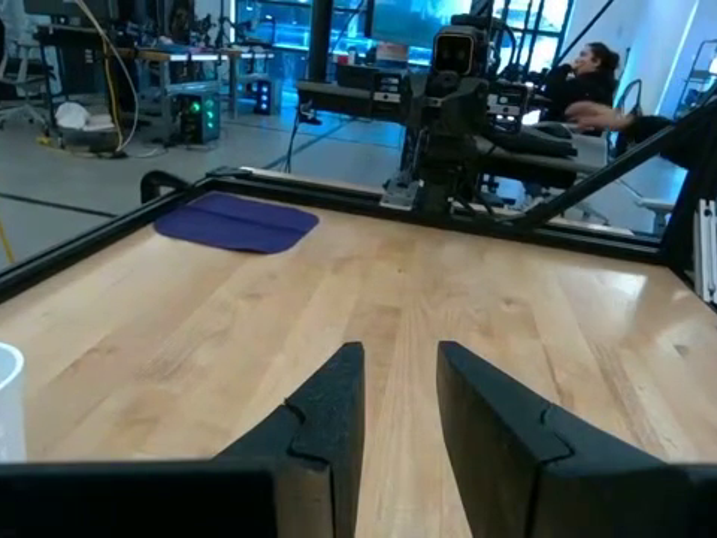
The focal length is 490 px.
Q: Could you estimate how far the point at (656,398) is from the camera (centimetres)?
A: 40.9
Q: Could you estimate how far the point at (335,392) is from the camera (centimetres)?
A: 7.8
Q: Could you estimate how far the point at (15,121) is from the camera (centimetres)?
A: 486.2
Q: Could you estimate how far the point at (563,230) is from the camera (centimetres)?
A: 76.4
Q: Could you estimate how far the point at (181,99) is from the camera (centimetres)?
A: 465.0
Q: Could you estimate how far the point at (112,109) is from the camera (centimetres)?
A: 438.3
